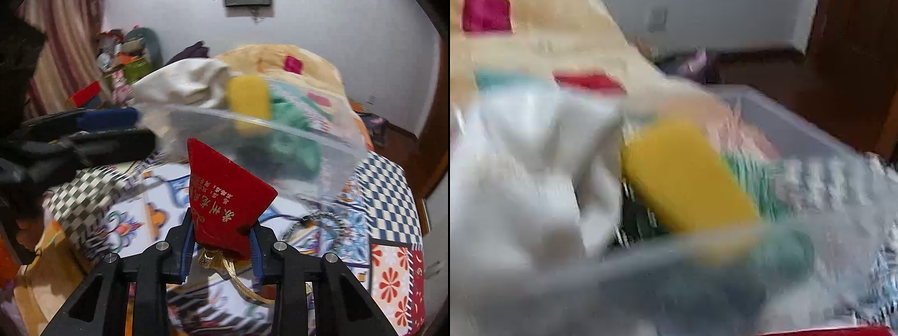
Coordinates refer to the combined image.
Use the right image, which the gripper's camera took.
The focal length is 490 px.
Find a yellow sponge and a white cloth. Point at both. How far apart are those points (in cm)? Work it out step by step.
Yellow sponge: pixel (687, 187), depth: about 19.7 cm
White cloth: pixel (524, 191), depth: about 14.3 cm
Gap in the image plane: about 4.9 cm
Depth gap = 19.7 - 14.3 = 5.4 cm
Straight-line distance = sqrt(gap in the image plane^2 + depth gap^2) = sqrt(4.9^2 + 5.4^2) = 7.3 cm
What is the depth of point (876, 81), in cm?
206.2
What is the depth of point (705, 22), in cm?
199.6
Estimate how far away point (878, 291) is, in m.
0.29
